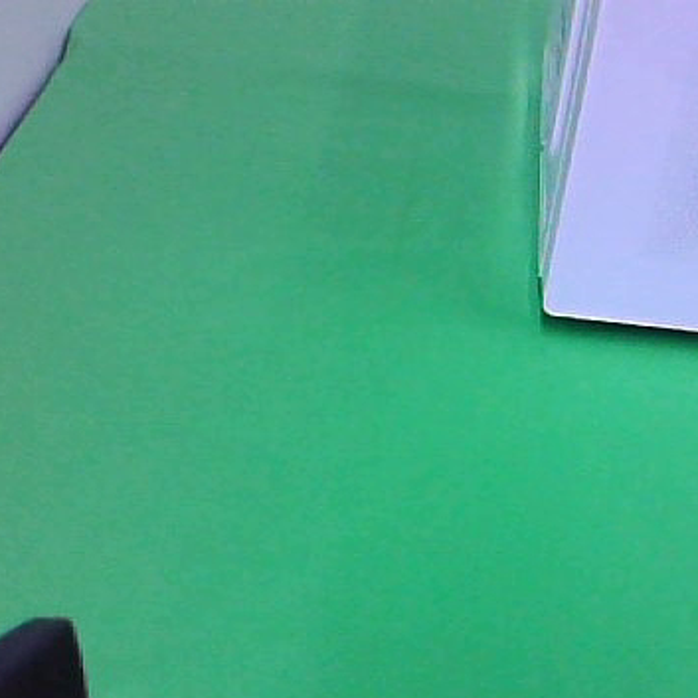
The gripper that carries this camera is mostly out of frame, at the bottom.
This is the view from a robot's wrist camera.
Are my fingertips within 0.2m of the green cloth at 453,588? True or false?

false

